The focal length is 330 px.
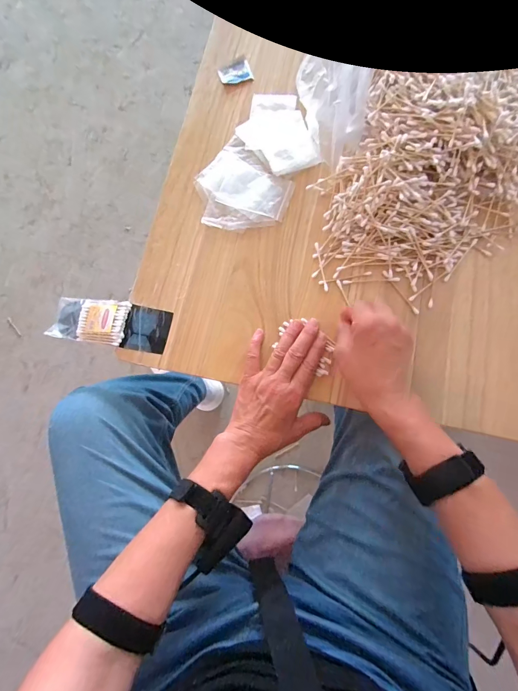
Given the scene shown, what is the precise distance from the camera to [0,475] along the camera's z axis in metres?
0.921

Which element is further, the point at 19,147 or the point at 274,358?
the point at 19,147

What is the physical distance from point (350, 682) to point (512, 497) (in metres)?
0.816

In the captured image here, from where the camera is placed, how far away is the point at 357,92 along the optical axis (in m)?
0.412

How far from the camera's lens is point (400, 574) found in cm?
34.1

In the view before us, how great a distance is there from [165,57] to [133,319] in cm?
129.1

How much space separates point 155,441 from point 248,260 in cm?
29.1

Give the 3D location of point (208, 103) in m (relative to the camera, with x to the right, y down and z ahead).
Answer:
(-0.081, -0.384, 0.523)

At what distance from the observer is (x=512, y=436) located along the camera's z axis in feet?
1.261

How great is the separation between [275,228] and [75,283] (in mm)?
841

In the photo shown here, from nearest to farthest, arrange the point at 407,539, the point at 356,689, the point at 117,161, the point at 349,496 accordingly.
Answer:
the point at 356,689, the point at 407,539, the point at 349,496, the point at 117,161

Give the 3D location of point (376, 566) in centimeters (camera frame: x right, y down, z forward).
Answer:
(12.4, 23.2, 34.6)

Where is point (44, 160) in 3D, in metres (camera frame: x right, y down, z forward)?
(-0.742, -0.638, 1.138)

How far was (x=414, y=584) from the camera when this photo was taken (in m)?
0.338

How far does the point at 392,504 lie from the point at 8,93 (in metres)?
1.735

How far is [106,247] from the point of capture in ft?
3.411

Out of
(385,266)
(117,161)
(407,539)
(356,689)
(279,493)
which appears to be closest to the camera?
(356,689)

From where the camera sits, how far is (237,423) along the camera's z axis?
1.275 feet

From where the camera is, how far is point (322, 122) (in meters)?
0.408

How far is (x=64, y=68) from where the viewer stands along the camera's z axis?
1.231 m

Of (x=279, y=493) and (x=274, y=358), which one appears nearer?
(x=274, y=358)

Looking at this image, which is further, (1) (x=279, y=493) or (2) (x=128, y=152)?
(2) (x=128, y=152)

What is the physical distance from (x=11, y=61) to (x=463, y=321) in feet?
5.816
